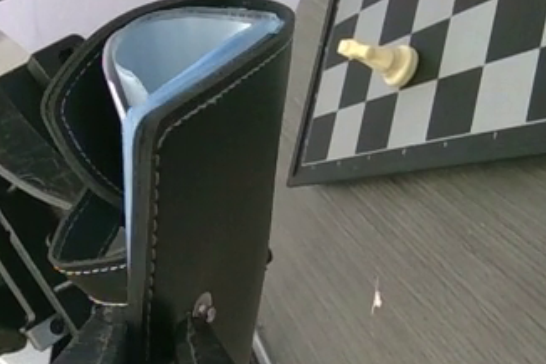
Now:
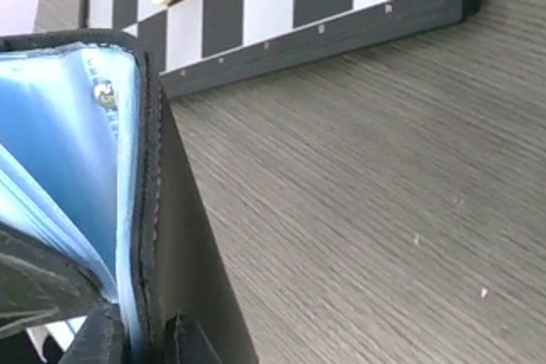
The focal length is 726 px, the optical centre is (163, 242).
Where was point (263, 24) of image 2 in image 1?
[495, 115]
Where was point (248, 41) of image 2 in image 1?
[476, 129]
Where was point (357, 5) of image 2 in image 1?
out of view
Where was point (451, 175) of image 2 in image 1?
out of view
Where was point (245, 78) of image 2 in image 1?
[464, 163]
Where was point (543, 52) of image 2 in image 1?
out of view
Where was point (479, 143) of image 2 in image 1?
out of view
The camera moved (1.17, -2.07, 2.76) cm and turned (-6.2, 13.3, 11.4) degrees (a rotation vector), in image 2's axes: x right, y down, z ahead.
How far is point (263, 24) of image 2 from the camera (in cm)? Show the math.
Match in image 1: (495, 115)
Lens distortion: small
Without the rotation = (495, 115) rotated by (6.2, -13.3, -11.4) degrees = (278, -1)
Disparity in y = -1 − 24 = -25 px
Pixels from centre = -1 − 242 = -243 px
Depth = (focal length × move down − pixels from centre × move ahead) ÷ disparity = (726 × (-2.07) − (-243) × 2.76) ÷ (-25) = (-1502.82 − (-670.68)) ÷ (-25) = -832.14 ÷ (-25) = 33.3 cm
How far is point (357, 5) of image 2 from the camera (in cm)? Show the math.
Match in image 1: out of view, so can't triangulate
Depth by eye ≈ 27.7 cm
